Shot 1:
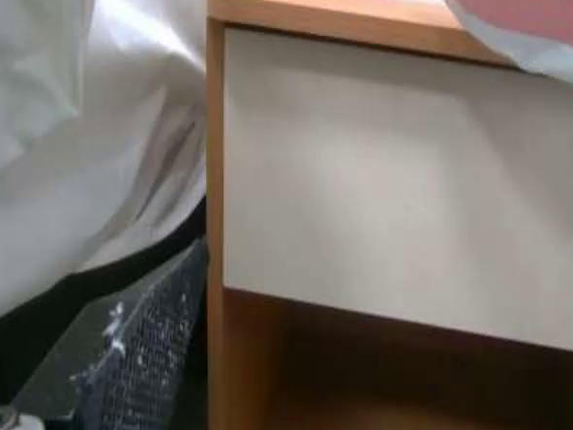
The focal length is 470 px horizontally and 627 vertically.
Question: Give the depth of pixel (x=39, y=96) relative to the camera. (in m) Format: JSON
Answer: {"value_m": 0.201}

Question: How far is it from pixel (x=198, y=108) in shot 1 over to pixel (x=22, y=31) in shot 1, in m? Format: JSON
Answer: {"value_m": 0.302}

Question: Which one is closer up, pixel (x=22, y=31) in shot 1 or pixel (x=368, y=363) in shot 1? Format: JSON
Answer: {"value": "pixel (x=22, y=31) in shot 1"}

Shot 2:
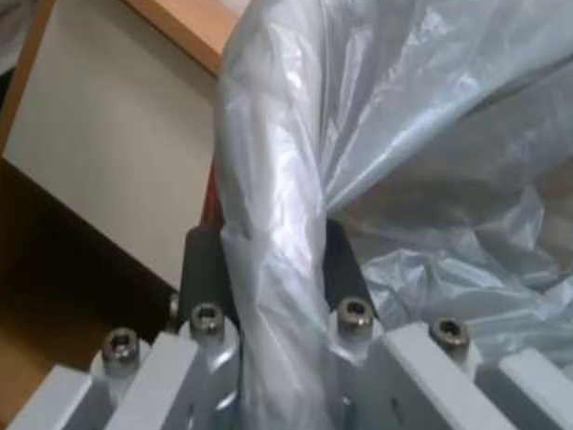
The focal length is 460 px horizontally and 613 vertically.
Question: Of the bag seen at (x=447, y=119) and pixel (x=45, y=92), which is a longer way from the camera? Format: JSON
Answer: {"value": "pixel (x=45, y=92)"}

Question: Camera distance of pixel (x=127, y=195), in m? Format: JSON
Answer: {"value_m": 0.398}

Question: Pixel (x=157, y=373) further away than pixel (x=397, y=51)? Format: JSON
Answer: {"value": false}

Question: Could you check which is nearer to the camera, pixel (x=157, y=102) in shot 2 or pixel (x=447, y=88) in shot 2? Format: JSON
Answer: {"value": "pixel (x=447, y=88) in shot 2"}

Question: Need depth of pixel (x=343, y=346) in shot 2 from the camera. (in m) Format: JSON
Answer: {"value_m": 0.100}

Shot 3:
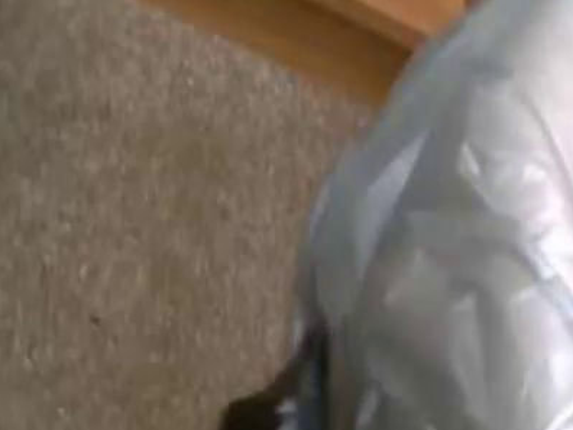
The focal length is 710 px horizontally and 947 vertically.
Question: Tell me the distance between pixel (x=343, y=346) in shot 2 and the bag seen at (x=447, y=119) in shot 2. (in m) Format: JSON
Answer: {"value_m": 0.092}

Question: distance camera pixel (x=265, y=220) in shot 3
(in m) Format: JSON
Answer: {"value_m": 0.442}

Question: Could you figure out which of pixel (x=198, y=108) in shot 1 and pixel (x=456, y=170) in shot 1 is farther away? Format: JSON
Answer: {"value": "pixel (x=198, y=108) in shot 1"}

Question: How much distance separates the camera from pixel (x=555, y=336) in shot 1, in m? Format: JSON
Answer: {"value_m": 0.332}

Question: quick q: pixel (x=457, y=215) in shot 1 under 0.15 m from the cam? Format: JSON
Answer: {"value": false}

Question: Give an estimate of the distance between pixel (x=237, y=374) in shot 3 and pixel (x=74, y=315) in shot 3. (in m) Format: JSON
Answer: {"value_m": 0.087}

